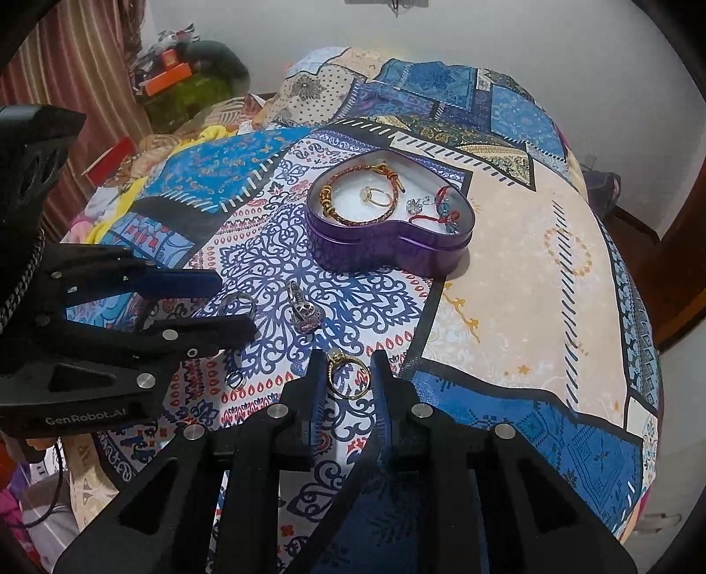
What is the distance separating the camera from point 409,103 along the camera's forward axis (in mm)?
476

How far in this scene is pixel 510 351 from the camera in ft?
0.41

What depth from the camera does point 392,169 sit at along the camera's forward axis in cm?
18.1

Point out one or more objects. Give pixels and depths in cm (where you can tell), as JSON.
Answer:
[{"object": "ornate silver ring", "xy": [304, 311]}, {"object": "purple heart tin", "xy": [388, 247], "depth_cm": 14.7}, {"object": "gold ring", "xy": [348, 373]}]

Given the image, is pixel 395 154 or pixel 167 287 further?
pixel 395 154

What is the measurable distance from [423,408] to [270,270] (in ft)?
0.39

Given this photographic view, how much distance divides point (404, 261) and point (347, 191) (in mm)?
57

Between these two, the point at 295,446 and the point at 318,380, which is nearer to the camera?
the point at 295,446

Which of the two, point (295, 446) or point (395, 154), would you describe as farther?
point (395, 154)

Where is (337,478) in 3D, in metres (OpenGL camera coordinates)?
(-0.002, -0.071, -0.087)

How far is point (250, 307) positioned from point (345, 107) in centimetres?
53.9

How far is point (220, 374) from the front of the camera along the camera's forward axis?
0.13 metres

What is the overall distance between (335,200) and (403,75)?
66.3 cm

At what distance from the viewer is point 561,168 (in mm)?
395

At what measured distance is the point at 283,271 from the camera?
0.16 meters

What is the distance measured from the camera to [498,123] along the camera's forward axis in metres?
0.46

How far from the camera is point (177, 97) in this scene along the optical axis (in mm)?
1026

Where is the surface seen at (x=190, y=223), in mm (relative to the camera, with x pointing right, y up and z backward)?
(-126, 56, -193)
